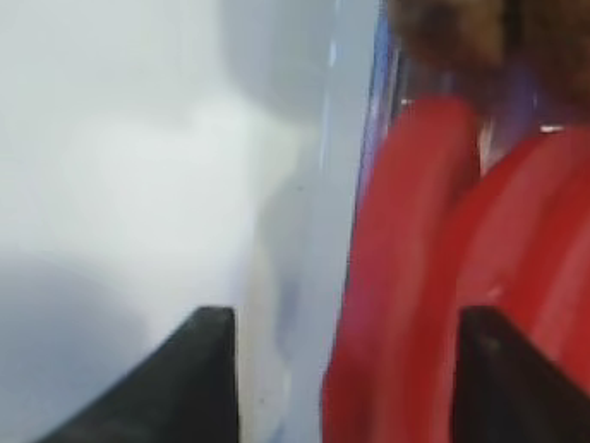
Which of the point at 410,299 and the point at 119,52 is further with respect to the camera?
the point at 119,52

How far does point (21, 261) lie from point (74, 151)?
2.7 cm

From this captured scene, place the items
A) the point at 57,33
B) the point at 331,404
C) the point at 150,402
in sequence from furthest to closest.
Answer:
the point at 57,33 > the point at 331,404 > the point at 150,402

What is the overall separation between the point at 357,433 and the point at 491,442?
0.100 feet

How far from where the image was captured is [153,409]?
3.49 inches

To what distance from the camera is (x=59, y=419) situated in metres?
0.19

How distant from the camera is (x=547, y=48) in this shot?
133mm

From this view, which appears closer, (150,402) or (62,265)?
(150,402)

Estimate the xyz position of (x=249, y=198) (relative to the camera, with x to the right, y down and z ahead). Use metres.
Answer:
(-0.010, -0.005, 0.187)

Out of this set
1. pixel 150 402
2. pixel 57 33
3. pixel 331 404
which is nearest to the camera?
pixel 150 402

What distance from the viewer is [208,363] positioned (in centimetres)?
10.0

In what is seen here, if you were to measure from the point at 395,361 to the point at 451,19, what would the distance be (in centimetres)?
5.1

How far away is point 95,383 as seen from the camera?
0.633 ft

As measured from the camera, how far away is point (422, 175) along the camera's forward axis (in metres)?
0.13

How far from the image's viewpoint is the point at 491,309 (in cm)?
11.7

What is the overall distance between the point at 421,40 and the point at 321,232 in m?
0.07

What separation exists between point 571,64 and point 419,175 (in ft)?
0.11

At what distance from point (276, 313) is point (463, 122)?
0.07m

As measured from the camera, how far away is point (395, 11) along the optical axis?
0.12 m

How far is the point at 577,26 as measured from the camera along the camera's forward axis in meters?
0.13

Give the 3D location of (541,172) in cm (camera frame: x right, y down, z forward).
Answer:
(4.2, -0.8, 14.1)

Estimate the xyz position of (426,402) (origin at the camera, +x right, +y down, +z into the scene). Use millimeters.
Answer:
(21, 29, 134)

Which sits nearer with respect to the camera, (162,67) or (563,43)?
(563,43)
